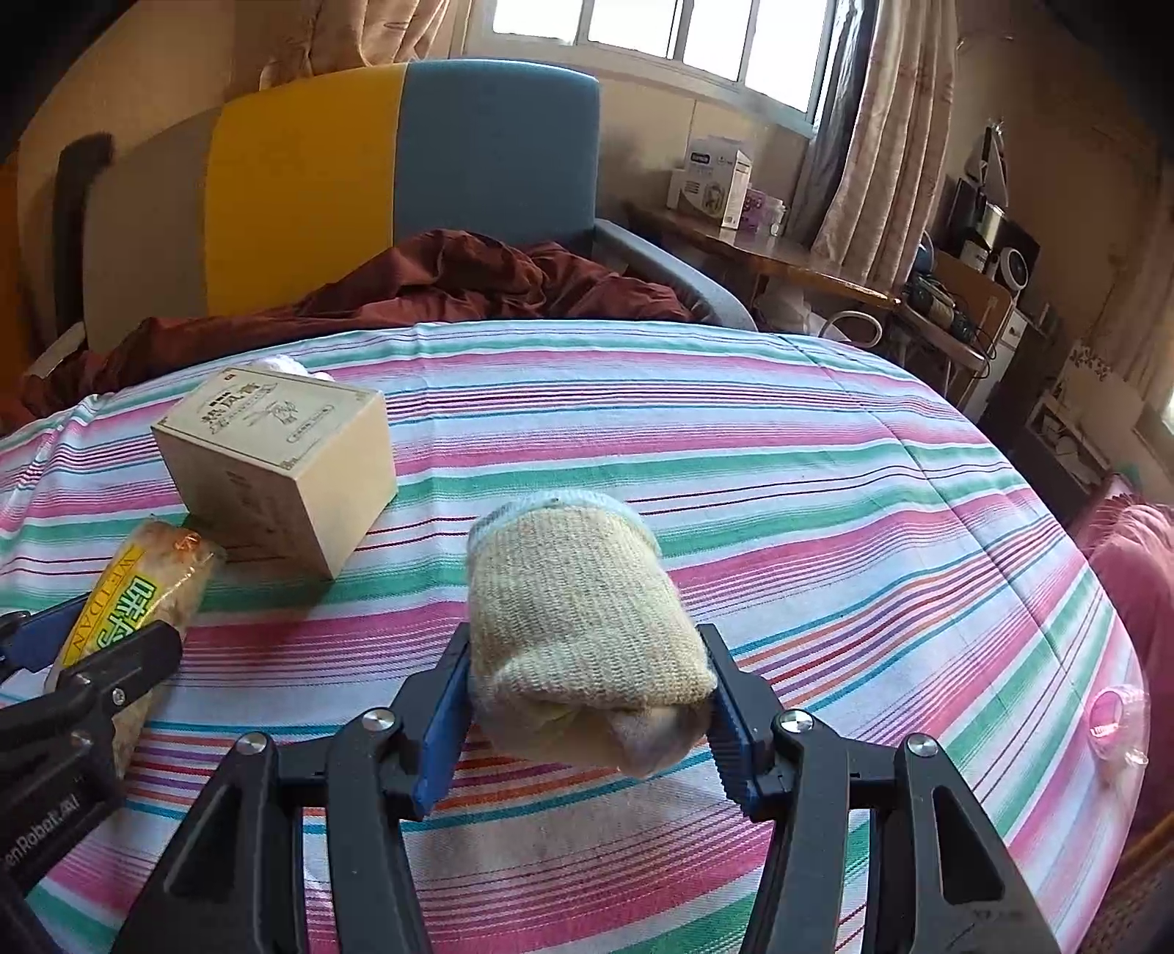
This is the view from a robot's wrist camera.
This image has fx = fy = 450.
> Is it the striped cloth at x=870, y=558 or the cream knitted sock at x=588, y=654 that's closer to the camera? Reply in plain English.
The cream knitted sock, by the look of it.
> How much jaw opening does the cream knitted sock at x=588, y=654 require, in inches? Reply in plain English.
Maybe 1.9in.
